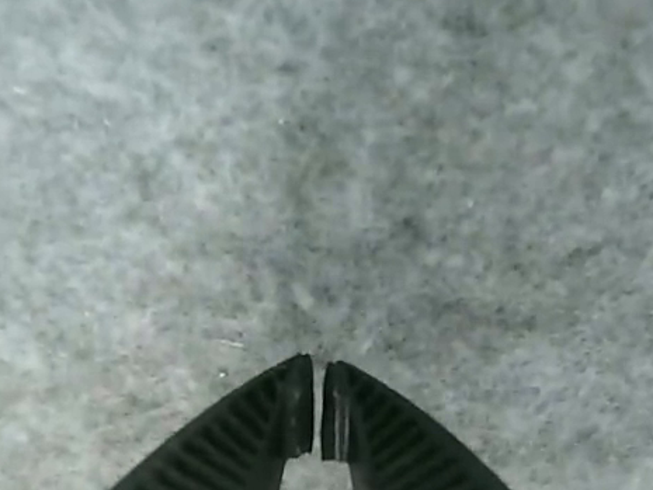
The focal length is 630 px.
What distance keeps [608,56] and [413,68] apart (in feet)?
0.104

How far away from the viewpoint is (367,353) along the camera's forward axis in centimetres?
12.5

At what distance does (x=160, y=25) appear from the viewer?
0.347ft

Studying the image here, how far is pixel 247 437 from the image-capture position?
0.335 ft

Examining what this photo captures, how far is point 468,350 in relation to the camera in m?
0.123

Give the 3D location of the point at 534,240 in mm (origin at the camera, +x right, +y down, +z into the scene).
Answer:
(38, -1, 114)

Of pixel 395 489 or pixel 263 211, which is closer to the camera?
pixel 395 489

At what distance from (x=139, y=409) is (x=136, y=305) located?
0.024m

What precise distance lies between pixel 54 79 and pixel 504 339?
0.304ft

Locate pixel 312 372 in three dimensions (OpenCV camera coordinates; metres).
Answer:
(-0.003, 0.025, 0.124)

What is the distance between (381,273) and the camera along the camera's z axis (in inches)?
4.67

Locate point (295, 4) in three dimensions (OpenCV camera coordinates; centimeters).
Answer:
(-0.5, -3.8, 10.3)

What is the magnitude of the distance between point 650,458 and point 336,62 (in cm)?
10.4

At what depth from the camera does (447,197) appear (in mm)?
113

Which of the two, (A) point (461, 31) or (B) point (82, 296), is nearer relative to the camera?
(A) point (461, 31)

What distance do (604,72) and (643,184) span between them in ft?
0.070

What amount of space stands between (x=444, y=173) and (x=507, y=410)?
2.06 inches

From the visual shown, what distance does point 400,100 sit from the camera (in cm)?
10.7

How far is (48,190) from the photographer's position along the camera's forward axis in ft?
0.385

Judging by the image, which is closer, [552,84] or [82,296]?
[552,84]

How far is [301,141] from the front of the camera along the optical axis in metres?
0.111
